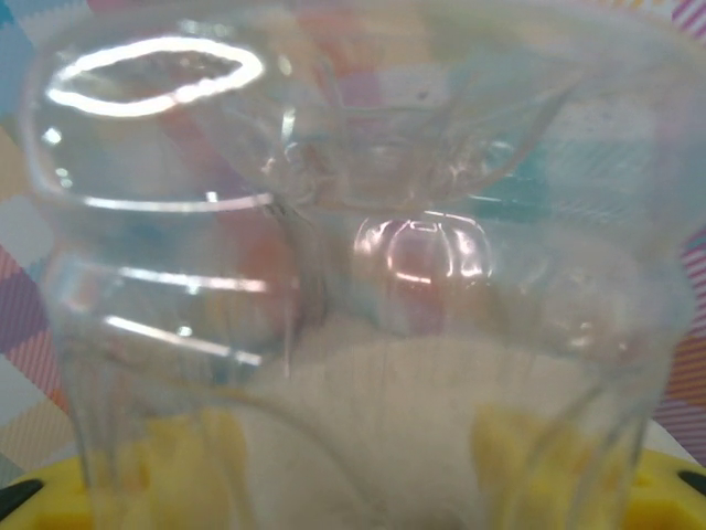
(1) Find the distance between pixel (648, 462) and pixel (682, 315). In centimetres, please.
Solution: 36.9 cm
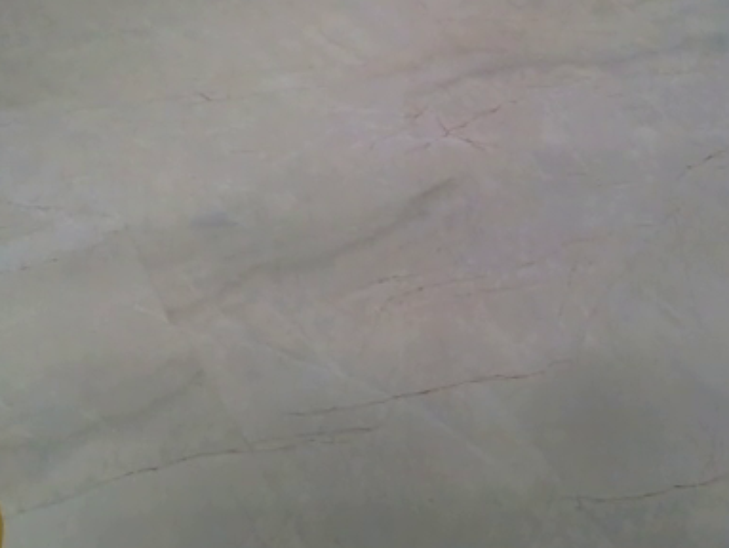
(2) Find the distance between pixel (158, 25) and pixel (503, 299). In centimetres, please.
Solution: 18.2 cm
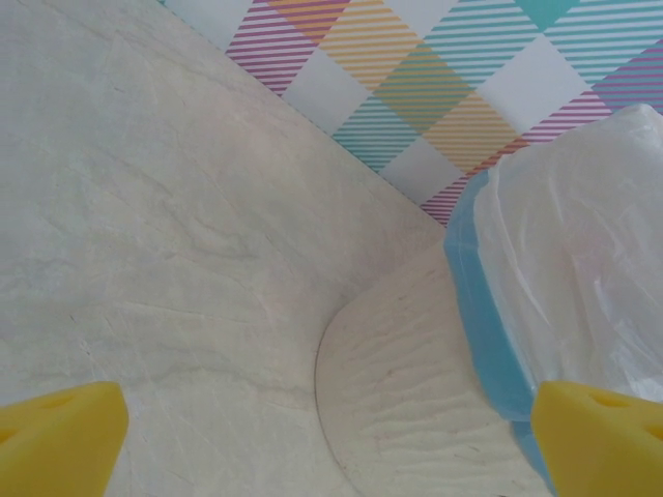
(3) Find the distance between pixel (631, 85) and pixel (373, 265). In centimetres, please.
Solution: 34.5 cm
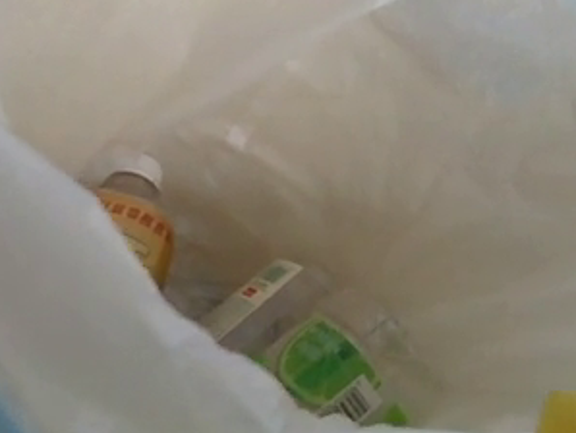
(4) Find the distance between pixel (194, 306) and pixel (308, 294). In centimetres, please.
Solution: 10.9 cm
